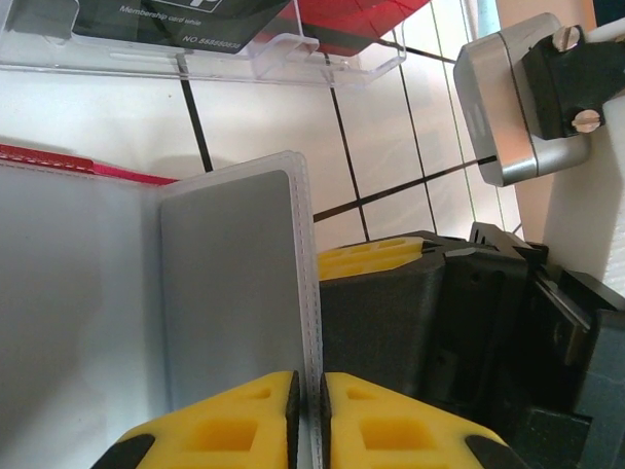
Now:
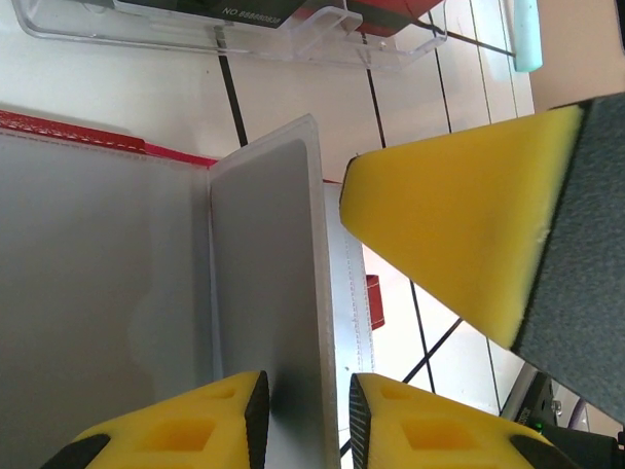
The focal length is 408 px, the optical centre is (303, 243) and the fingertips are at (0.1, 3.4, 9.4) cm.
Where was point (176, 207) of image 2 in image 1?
[126, 223]
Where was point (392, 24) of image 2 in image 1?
[353, 44]
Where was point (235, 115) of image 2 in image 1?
[198, 135]
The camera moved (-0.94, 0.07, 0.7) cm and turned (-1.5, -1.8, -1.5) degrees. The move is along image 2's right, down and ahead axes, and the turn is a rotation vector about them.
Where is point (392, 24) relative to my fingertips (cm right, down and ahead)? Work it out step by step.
Match in image 1: (353, 44)
Lens distortion: small
Corrected for the turn = (353, 44) rotated by (1.5, 1.8, 1.5) degrees = (372, 31)
Shift in x = 372 - 392 = -20 px
Pixels from centre = 372 - 303 = 69 px
Depth = (focal length * move right - pixels from centre * move ahead) / shift = (408 * (-0.94) - 69 * 0.7) / (-20) = (-383.52 - 48.3) / (-20) = -431.82 / (-20) = 21.6 cm
Right of the camera = (x - centre x) * depth / focal length = (392 - 303) * 21.6 / 408 = 4.7 cm
Down from the camera = (y - centre y) * depth / focal length = (24 - 243) * 21.6 / 408 = -11.6 cm
Offset = (right, down, depth) - fingertips = (4.7, -11.6, 21.6) - (0.1, 3.4, 9.4) = (4.6, -15.0, 12.2) cm
Would closing now pinch that exact spot? no
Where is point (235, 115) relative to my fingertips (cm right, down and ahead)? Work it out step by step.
Match in image 1: (198, 135)
Lens distortion: small
Corrected for the turn = (198, 135) rotated by (1.5, 1.8, 1.5) degrees = (214, 122)
Shift in x = 214 - 235 = -21 px
Pixels from centre = 214 - 303 = -89 px
Depth = (focal length * move right - pixels from centre * move ahead) / shift = (408 * (-0.94) - (-89) * 0.7) / (-21) = (-383.52 - (-62.3)) / (-21) = -321.22 / (-21) = 15.3 cm
Right of the camera = (x - centre x) * depth / focal length = (235 - 303) * 15.3 / 408 = -2.6 cm
Down from the camera = (y - centre y) * depth / focal length = (115 - 243) * 15.3 / 408 = -4.8 cm
Offset = (right, down, depth) - fingertips = (-2.6, -4.8, 15.3) - (0.1, 3.4, 9.4) = (-2.7, -8.2, 5.9) cm
Would closing now pinch that exact spot? no
